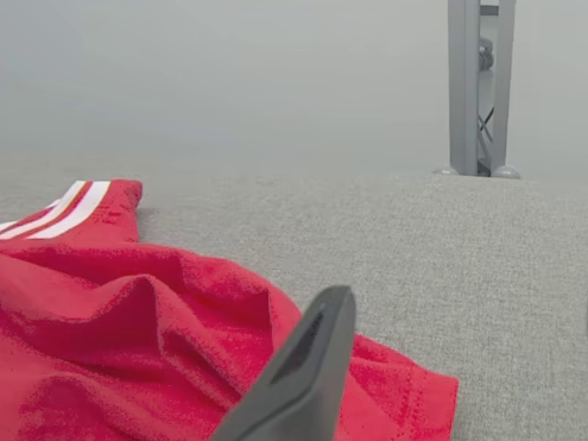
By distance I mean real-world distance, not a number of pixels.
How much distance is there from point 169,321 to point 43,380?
3.5 centimetres

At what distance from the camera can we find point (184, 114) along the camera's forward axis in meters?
0.806

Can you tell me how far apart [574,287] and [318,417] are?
22.7 cm

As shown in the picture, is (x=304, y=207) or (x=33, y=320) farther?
(x=304, y=207)

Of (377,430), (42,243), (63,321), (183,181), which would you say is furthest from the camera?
(183,181)

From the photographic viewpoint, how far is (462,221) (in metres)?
0.344

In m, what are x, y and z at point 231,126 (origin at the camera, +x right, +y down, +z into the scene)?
(-0.074, -0.117, 0.791)

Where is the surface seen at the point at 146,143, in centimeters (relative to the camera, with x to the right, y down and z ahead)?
(-18.1, -9.8, 84.0)

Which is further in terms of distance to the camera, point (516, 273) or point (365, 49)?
point (365, 49)

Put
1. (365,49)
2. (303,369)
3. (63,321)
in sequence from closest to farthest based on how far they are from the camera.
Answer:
1. (303,369)
2. (63,321)
3. (365,49)

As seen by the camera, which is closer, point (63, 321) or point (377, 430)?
point (377, 430)

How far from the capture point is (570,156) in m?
0.658

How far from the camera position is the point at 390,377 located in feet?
0.663

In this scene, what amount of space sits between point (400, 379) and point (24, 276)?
0.126m

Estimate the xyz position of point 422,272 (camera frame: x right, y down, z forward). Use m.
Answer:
(0.063, 0.026, 0.295)

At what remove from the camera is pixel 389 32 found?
26.34 inches

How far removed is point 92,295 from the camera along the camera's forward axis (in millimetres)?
210

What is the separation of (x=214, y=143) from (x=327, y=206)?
453 millimetres

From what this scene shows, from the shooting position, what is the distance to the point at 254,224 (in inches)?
14.41

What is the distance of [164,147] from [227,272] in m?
0.643

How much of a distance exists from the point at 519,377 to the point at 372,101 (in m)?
0.533

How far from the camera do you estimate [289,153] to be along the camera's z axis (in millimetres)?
778

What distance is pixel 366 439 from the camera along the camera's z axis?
0.568 feet
